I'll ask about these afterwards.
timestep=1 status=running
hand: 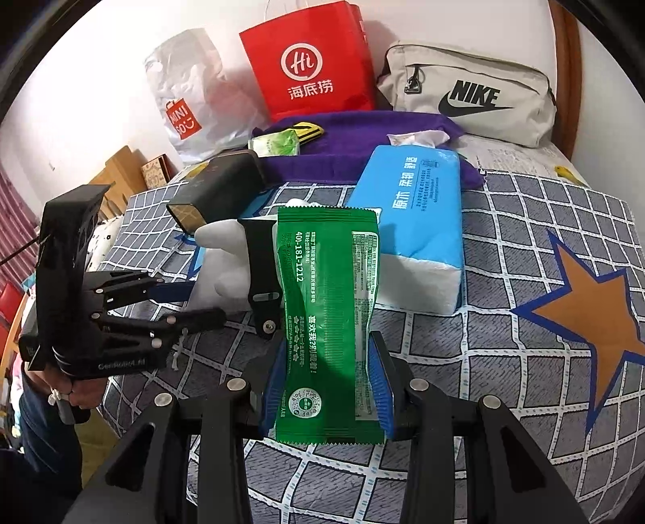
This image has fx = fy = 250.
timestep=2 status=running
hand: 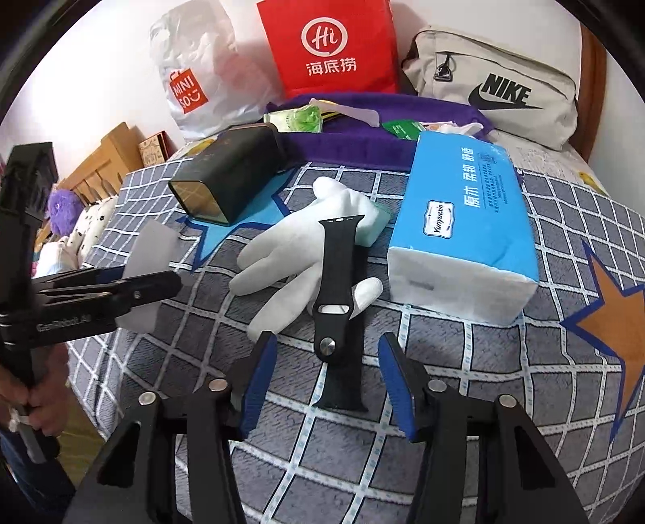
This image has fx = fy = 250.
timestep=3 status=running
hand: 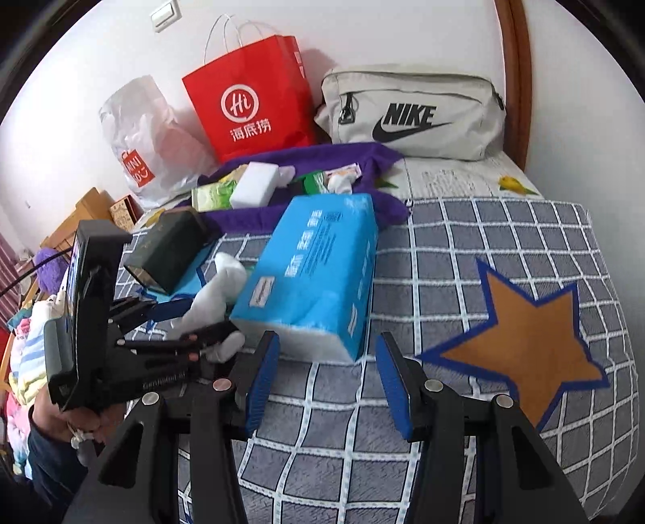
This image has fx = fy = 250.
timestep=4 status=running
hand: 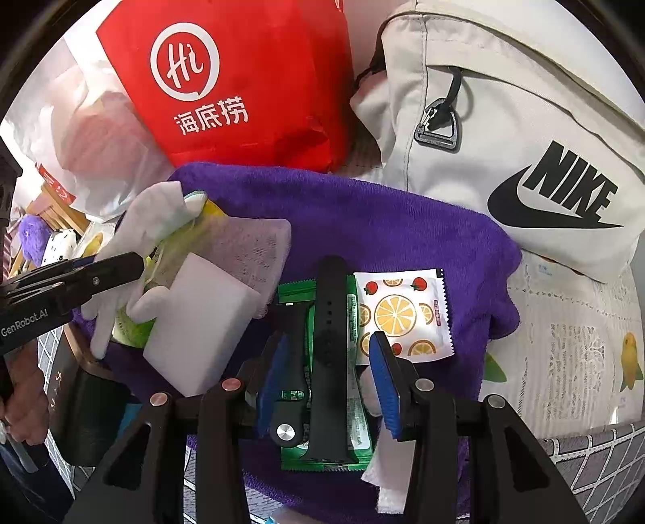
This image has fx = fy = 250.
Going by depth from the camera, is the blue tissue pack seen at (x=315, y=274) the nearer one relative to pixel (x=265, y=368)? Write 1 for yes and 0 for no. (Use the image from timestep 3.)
0

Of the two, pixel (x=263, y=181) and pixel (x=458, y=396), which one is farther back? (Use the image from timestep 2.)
pixel (x=263, y=181)

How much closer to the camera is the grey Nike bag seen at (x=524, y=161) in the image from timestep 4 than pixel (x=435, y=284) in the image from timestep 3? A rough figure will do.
4 in

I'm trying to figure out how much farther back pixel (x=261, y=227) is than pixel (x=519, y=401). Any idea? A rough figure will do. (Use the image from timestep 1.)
3 in

